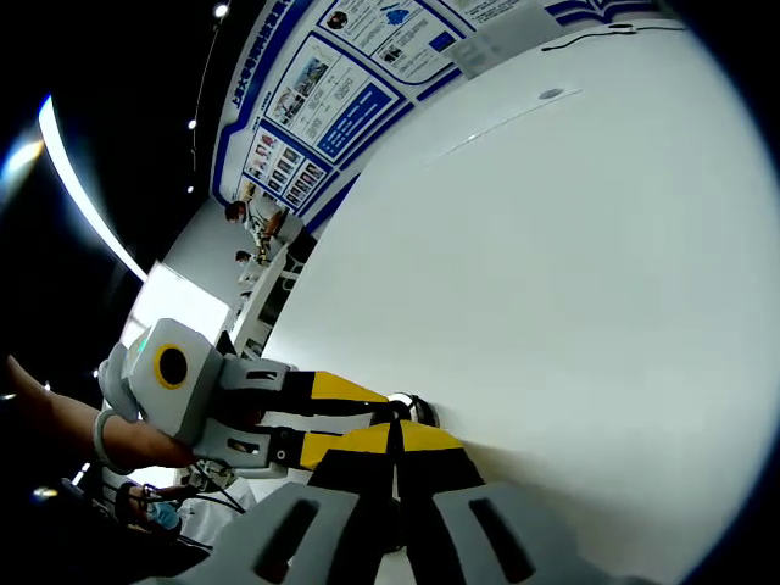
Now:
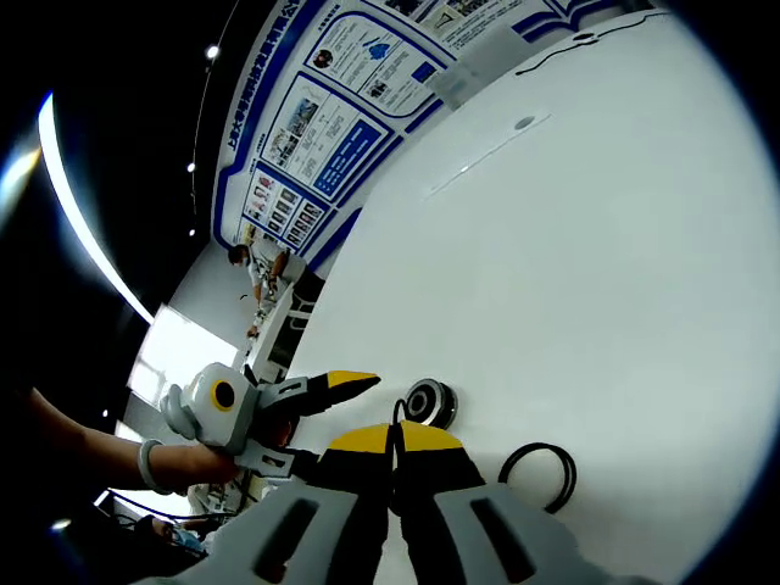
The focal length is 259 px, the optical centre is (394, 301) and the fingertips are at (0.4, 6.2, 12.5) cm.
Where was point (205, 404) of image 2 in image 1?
[146, 377]
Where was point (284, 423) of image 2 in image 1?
[253, 412]
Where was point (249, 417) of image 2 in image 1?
[205, 398]
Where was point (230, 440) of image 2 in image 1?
[181, 429]
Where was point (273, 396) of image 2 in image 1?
[239, 379]
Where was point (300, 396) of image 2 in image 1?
[272, 392]
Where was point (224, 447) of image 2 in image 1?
[174, 437]
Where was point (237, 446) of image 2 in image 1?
[189, 437]
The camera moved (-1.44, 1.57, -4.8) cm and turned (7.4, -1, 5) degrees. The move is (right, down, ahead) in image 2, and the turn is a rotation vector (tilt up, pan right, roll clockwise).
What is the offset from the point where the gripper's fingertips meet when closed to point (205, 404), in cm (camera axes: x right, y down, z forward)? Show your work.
In image 1: (146, 377)
Lens distortion: too large to triangulate
Depth ≈ 15.7 cm
Right of the camera ≈ -15.5 cm
Down from the camera ≈ 8.4 cm
From the fingertips = (right, down, depth) - fingertips = (-15.5, 8.4, 15.7) - (0.4, 6.2, 12.5) = (-15.9, 2.2, 3.2) cm
Between the fingers? no
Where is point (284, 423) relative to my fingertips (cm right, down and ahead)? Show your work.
In image 1: (253, 412)
Lens distortion: too large to triangulate
Depth ≈ 22.3 cm
Right of the camera ≈ -11.1 cm
Down from the camera ≈ 12.4 cm
From the fingertips = (right, down, depth) - fingertips = (-11.1, 12.4, 22.3) - (0.4, 6.2, 12.5) = (-11.5, 6.2, 9.8) cm
Between the fingers? no
